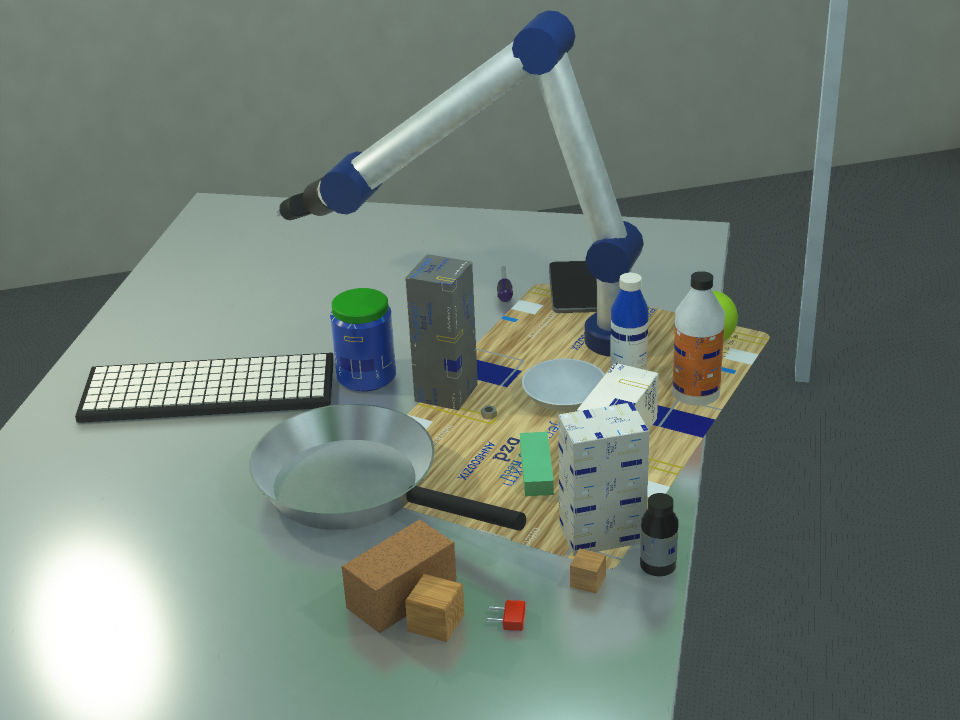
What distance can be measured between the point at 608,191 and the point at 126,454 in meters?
0.759

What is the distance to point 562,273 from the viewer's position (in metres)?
2.323

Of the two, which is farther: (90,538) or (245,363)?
(245,363)

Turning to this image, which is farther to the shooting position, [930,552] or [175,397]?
[930,552]

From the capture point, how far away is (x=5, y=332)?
3.967 m

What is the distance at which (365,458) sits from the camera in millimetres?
1921

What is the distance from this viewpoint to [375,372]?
6.713 ft

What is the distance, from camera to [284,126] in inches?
162.72

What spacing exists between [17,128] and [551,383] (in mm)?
2430

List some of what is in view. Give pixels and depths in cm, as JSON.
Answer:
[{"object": "pan", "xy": [355, 469], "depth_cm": 190.0}, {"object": "charger", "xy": [511, 615], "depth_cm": 163.7}]

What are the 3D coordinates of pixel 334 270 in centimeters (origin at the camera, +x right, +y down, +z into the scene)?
(-24.1, -14.8, 237.8)

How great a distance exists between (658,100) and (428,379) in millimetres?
2596

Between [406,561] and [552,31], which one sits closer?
[406,561]

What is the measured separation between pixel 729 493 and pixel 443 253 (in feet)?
3.747

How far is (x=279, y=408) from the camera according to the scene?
202.8 cm

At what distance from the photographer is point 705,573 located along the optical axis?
3014 millimetres

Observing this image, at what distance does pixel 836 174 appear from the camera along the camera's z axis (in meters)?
4.625

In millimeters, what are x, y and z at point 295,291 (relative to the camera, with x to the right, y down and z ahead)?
(-299, -111, 2323)
